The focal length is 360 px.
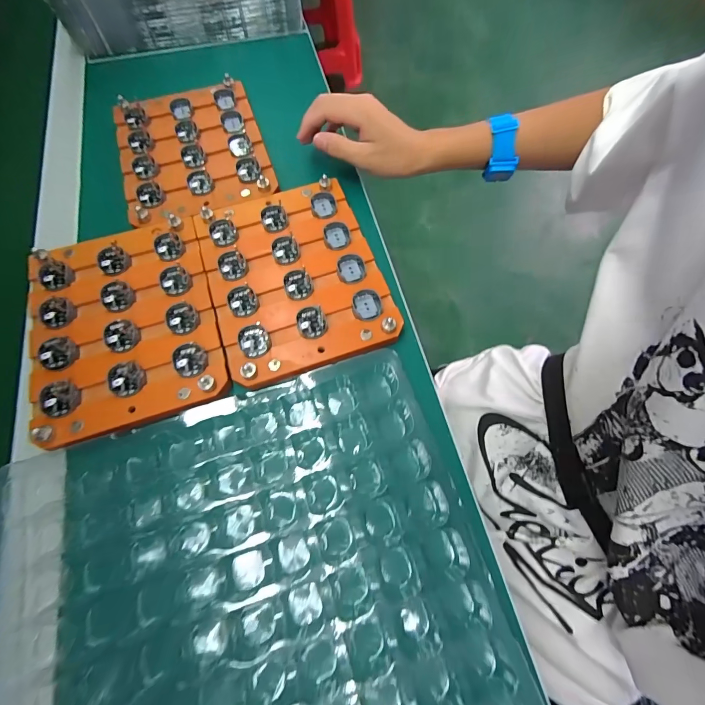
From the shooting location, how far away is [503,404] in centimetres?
39.7

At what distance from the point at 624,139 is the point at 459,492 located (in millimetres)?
276

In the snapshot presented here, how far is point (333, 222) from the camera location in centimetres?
34.8

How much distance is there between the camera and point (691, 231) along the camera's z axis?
0.745 ft

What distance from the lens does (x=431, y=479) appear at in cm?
25.2

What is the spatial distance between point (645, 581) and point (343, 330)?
0.293m

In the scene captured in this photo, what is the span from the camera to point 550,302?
1.123 m

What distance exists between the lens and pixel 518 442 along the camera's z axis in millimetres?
389

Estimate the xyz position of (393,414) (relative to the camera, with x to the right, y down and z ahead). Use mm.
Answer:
(32, 49, 287)

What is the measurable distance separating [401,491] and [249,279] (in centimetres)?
22.1

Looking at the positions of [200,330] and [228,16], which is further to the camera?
[228,16]

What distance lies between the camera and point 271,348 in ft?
0.986

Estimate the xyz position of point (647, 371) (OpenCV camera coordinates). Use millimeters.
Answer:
(193, 13, 235)

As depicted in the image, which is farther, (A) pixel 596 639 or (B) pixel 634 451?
(A) pixel 596 639

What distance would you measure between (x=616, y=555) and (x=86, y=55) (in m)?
0.789

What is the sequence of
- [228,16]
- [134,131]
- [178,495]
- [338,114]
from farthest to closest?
[228,16] → [134,131] → [338,114] → [178,495]

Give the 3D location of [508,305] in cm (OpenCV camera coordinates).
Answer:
(49.9, -14.9, 115.5)

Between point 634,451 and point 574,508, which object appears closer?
point 634,451

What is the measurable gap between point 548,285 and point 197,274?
111.0cm

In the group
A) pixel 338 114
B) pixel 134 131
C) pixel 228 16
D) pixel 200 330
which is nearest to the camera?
pixel 200 330

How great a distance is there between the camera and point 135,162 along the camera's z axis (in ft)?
1.227

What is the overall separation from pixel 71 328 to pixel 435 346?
0.983m

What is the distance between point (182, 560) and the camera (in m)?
0.251
